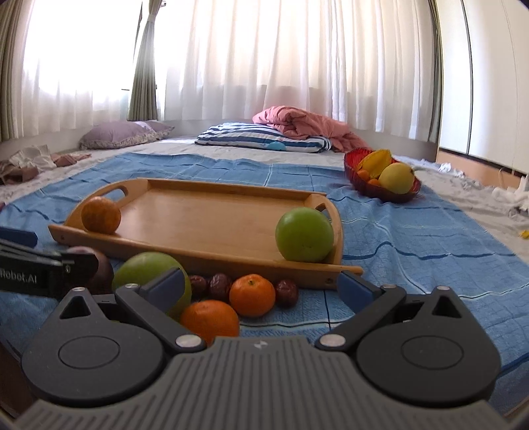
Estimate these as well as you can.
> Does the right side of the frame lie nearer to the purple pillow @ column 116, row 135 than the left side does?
no
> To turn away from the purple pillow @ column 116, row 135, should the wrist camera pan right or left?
right
